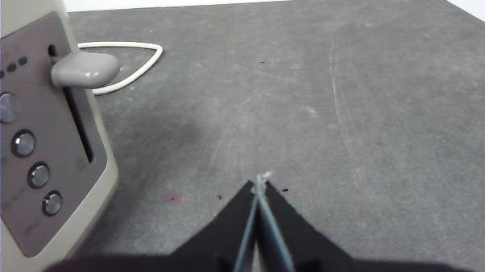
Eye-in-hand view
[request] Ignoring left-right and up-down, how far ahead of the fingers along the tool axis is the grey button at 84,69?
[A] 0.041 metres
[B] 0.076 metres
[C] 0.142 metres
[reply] [B] 0.076 metres
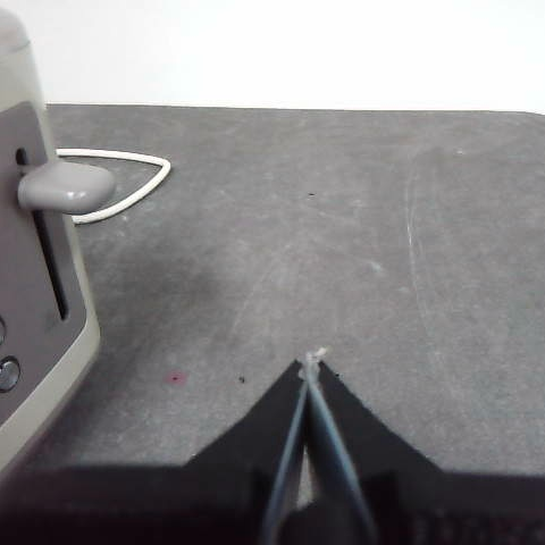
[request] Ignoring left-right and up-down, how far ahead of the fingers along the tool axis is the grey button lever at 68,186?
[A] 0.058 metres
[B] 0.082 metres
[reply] [B] 0.082 metres
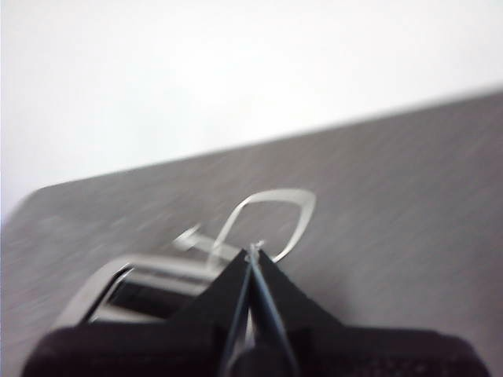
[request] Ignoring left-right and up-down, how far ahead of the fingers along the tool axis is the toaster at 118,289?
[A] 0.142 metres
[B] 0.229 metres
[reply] [B] 0.229 metres
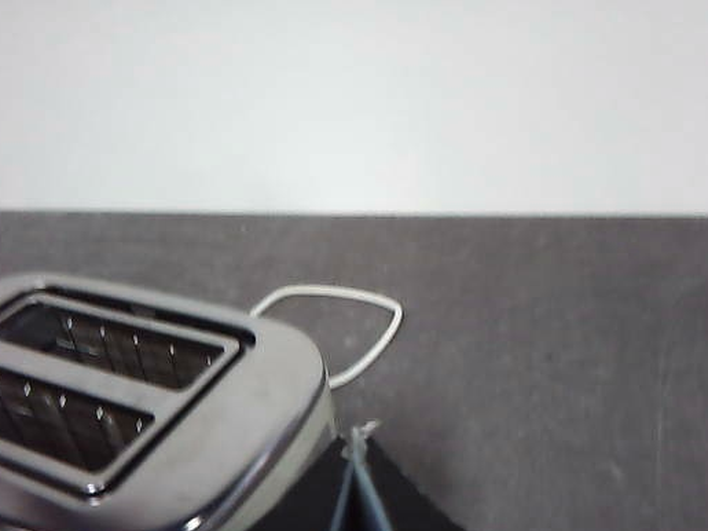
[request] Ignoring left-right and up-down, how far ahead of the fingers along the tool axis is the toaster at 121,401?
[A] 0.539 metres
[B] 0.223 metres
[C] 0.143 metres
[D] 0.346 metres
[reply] [C] 0.143 metres
